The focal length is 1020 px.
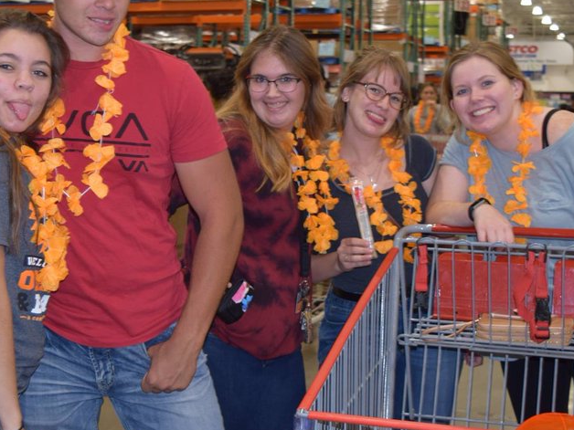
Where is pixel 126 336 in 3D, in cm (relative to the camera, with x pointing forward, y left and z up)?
(212, 33, -25)

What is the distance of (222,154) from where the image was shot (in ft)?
7.41

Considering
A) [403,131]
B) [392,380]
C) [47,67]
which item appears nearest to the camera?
[47,67]

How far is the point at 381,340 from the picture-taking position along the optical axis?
243 centimetres

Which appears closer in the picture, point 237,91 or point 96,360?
point 96,360

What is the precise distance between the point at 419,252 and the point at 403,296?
11cm

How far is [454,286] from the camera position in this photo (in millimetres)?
2450

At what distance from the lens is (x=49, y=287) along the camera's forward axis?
2014 millimetres

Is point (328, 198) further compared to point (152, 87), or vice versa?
point (328, 198)

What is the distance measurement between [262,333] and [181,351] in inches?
20.0

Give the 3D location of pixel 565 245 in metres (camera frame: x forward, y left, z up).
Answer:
(2.57, -0.69, -0.07)

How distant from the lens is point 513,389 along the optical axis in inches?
120

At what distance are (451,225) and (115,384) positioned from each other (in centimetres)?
98

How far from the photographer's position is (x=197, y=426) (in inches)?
85.5

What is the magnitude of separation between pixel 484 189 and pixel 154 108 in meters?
1.09

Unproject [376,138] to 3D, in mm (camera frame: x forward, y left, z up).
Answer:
(3016, -262, 226)

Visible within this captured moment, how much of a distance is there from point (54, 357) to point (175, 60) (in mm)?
711

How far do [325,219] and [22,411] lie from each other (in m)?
1.06

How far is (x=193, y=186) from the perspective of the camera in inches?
87.7

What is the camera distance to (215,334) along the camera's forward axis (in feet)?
8.70

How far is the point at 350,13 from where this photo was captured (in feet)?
34.2

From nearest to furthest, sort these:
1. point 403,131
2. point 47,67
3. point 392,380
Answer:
point 47,67
point 392,380
point 403,131
